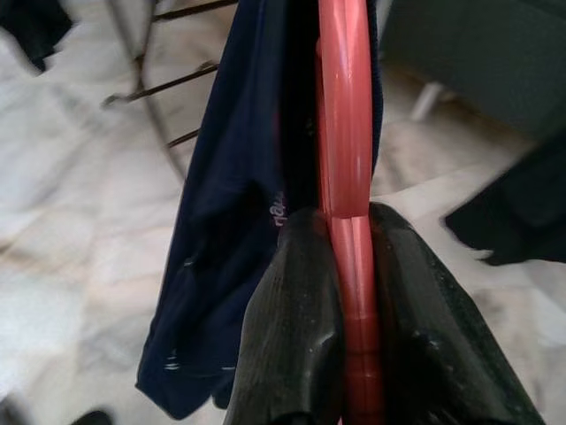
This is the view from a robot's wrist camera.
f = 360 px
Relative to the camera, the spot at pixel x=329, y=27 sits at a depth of 72 mm.
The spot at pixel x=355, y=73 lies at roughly 70 mm from the camera.
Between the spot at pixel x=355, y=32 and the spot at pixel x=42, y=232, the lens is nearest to the spot at pixel x=355, y=32.
